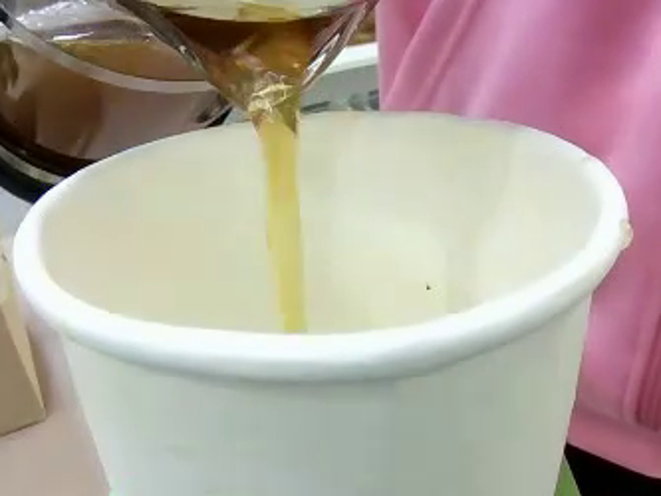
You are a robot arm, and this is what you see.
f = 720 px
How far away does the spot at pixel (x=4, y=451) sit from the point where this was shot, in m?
Estimated at 0.410 metres.
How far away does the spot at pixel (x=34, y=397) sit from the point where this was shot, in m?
Estimated at 0.431 metres.
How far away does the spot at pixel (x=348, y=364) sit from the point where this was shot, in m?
Estimated at 0.063 metres.
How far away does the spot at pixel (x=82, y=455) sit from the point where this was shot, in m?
Estimated at 0.398 metres.
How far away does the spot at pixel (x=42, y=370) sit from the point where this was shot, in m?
Estimated at 0.499 metres.
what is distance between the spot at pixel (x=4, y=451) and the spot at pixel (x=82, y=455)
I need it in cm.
About 5.9 centimetres.
